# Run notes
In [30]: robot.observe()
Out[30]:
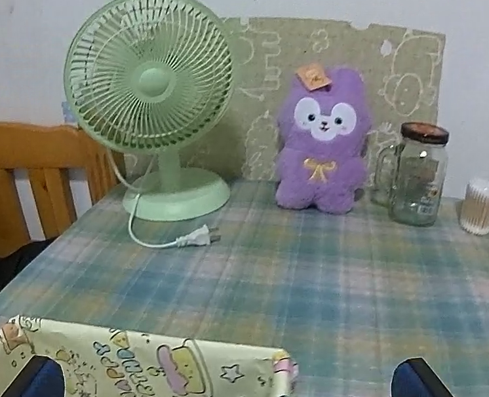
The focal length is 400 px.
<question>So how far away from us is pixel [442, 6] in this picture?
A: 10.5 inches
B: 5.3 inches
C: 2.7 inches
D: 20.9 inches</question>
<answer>D</answer>
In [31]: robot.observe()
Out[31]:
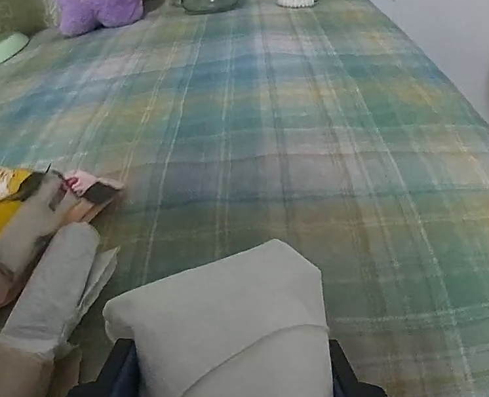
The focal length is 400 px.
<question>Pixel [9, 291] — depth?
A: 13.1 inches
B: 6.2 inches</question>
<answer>B</answer>
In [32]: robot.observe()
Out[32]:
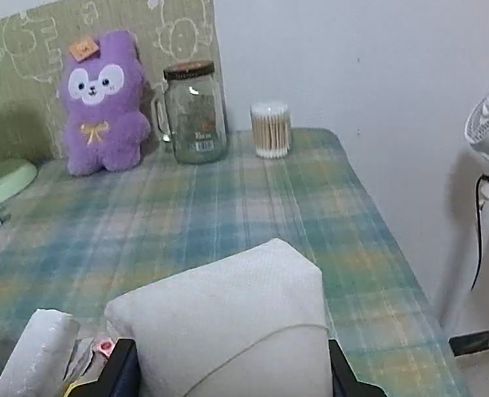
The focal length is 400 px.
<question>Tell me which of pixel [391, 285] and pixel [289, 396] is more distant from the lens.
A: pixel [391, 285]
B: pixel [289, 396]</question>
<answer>A</answer>
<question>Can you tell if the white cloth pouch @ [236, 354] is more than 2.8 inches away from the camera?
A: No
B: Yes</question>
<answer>B</answer>
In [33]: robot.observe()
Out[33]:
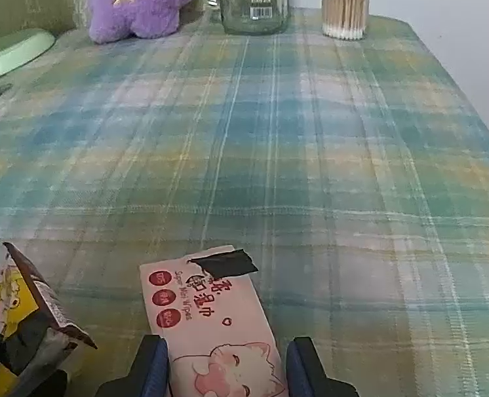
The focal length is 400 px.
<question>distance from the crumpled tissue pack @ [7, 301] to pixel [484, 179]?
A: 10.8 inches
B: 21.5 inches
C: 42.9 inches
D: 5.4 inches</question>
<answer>A</answer>
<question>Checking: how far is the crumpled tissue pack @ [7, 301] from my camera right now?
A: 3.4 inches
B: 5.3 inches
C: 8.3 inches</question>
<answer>B</answer>
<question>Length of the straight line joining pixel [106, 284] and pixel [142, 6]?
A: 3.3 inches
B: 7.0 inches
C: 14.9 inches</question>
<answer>C</answer>
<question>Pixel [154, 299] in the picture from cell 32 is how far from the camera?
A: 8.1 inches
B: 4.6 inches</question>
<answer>B</answer>
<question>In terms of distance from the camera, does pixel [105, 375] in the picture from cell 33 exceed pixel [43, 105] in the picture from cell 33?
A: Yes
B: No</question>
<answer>B</answer>
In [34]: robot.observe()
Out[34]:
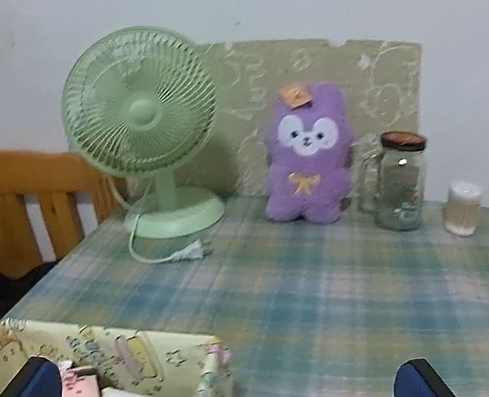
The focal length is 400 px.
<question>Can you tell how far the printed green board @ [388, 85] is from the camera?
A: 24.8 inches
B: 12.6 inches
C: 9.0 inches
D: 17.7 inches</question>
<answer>A</answer>
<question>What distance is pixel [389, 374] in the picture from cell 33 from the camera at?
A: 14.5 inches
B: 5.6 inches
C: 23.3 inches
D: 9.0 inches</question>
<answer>B</answer>
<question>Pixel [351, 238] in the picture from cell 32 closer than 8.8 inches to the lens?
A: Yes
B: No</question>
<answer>B</answer>
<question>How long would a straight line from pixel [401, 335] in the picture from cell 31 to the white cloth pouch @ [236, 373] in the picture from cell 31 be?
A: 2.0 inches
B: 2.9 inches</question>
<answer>B</answer>
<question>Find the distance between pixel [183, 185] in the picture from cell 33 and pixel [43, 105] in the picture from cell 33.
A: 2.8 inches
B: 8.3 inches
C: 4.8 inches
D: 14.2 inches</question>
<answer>B</answer>
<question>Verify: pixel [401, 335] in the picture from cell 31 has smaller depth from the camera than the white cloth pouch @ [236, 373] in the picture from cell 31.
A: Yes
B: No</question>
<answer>B</answer>
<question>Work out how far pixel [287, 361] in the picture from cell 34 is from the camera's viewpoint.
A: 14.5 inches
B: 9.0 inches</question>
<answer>A</answer>
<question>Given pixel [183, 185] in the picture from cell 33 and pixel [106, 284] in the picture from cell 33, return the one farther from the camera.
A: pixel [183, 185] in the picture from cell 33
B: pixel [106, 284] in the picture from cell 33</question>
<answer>A</answer>
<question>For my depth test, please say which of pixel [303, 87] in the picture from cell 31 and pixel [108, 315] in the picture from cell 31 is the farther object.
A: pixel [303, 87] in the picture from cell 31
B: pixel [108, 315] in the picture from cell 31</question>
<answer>A</answer>
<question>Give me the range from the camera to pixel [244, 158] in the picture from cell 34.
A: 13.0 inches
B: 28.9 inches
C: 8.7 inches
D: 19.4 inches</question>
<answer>B</answer>
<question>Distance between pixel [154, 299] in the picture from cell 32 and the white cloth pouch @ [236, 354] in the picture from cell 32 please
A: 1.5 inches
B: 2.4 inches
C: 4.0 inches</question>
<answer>A</answer>
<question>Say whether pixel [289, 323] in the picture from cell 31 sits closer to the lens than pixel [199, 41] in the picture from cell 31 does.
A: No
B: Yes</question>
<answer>B</answer>
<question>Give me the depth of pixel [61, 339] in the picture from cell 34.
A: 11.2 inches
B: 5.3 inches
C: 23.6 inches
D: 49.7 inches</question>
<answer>A</answer>
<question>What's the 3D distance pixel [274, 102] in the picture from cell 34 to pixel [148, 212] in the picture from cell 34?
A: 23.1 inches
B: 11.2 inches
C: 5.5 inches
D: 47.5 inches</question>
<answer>B</answer>
